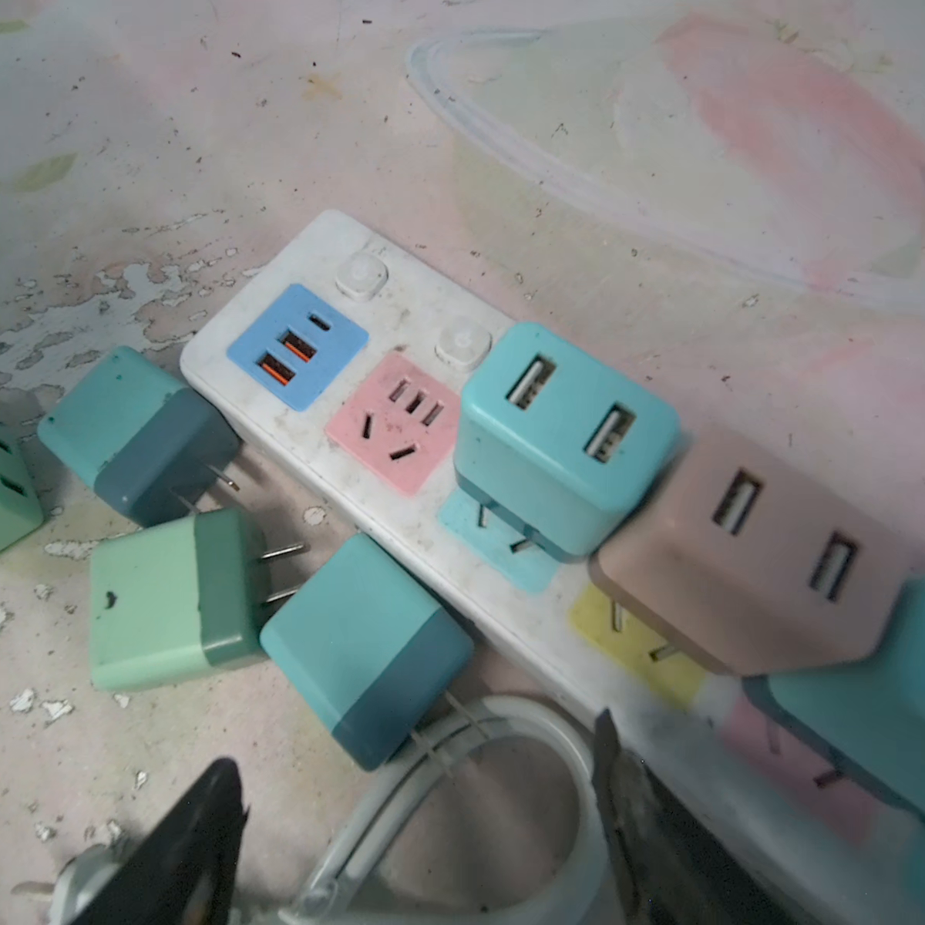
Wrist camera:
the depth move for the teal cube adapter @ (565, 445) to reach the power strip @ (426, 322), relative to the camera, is farther
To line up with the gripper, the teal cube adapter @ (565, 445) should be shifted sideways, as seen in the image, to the left.
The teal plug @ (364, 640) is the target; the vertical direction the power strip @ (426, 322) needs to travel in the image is down.
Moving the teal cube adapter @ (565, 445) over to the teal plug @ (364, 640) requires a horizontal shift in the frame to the left.
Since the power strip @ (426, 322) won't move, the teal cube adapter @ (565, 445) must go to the left in the image to meet it.
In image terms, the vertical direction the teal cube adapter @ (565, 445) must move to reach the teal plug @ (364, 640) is down.
